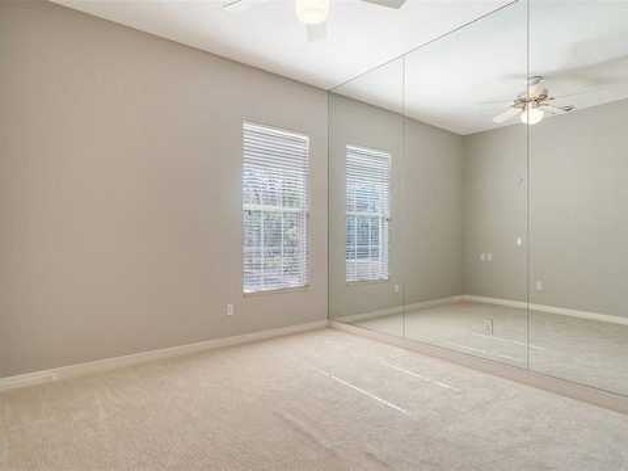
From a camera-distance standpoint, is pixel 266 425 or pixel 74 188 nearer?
pixel 266 425

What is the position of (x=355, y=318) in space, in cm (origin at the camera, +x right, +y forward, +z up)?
(52, 468, -104)

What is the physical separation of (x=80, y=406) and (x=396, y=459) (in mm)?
2192

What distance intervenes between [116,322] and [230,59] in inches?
117

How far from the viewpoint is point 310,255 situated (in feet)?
15.7

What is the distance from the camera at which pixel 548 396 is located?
2.83 meters

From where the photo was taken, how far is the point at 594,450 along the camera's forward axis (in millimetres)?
2119

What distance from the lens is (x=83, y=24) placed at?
3194 millimetres

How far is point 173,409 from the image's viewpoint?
8.38 ft

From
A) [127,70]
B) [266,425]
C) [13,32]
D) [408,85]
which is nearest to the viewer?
[266,425]

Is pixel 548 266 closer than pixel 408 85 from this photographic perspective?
Yes

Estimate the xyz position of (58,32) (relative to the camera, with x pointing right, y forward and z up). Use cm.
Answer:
(-216, 307, 171)

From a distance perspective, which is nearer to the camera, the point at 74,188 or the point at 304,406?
the point at 304,406

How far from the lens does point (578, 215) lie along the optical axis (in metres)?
2.95

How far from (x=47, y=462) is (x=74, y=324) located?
4.61 feet

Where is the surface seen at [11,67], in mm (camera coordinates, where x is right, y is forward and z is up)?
(-2392, 2860, 1323)

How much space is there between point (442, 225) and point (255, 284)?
85.4 inches

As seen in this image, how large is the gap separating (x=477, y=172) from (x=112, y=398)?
3640 millimetres

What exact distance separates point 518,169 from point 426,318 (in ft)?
5.67

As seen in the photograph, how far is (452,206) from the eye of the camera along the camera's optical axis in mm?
3775

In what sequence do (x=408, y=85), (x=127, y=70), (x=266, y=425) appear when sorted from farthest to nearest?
(x=408, y=85)
(x=127, y=70)
(x=266, y=425)

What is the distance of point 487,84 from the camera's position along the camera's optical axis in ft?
11.4

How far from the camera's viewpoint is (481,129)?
3504 mm
